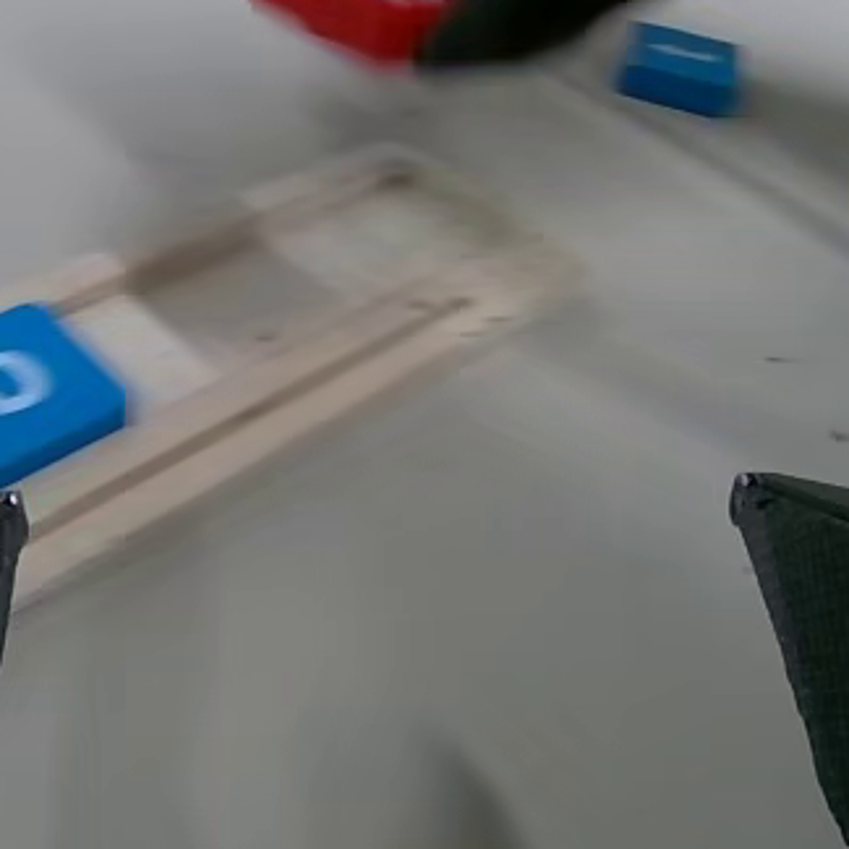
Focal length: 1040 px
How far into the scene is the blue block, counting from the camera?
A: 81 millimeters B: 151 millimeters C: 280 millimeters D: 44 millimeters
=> C
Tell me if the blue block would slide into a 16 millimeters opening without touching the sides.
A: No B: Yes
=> A
